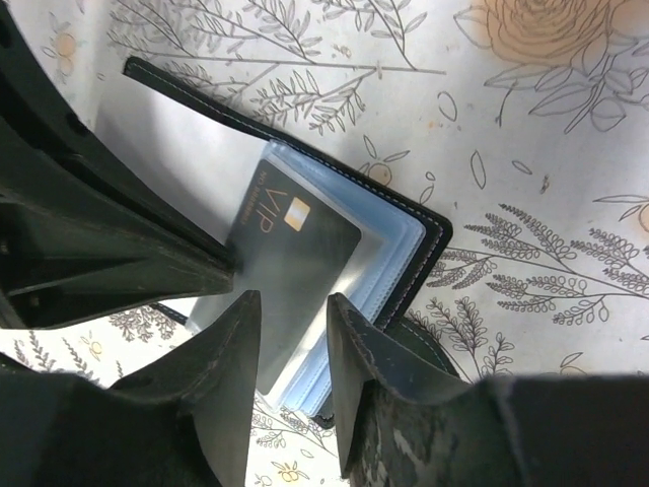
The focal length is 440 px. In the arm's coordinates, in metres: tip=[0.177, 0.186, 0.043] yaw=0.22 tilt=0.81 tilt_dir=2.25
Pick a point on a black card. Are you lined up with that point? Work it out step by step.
Black card: at (292, 242)
Spot straight below the gripper: (314, 288)
Offset right in the image ~ -0.011 m
Offset up in the image ~ 0.017 m
Image right, in the arm's axes = (cos(yaw), sin(yaw)) = (cos(0.22), sin(0.22)) = (0.976, 0.218)
Image up, in the arm's axes = (-sin(yaw), cos(yaw)) = (-0.218, 0.976)
Move = offset right * image right + offset up * image up = -0.011 * (0.976, 0.218) + 0.017 * (-0.218, 0.976) = (-0.014, 0.014) m
Goal = tip + move = (0.177, 0.186) + (-0.014, 0.014) = (0.163, 0.200) m
Length of the move = sqrt((-0.014)**2 + 0.014**2) = 0.01980 m
Lined up (within 0.02 m)? 0.01980 < 0.02, so yes
